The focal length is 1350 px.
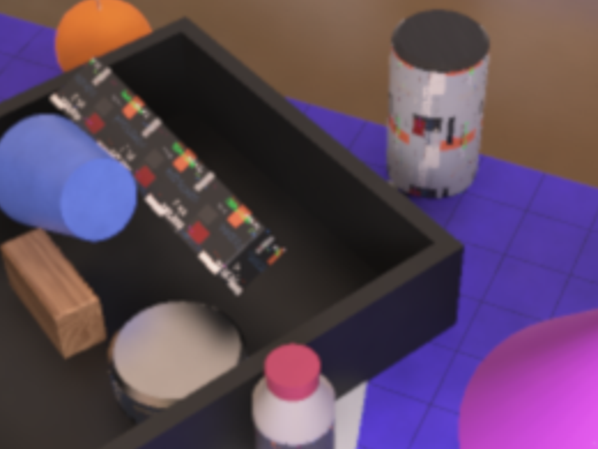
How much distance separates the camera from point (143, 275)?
3.017 feet

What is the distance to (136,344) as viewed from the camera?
0.831m

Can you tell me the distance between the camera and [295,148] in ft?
3.051

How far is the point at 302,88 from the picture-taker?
4.249 ft

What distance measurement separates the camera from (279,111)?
0.926 metres

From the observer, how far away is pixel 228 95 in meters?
0.976

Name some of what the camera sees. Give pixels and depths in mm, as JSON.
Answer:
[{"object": "block", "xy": [54, 293], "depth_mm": 855}]

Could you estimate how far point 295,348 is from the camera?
2.444 ft
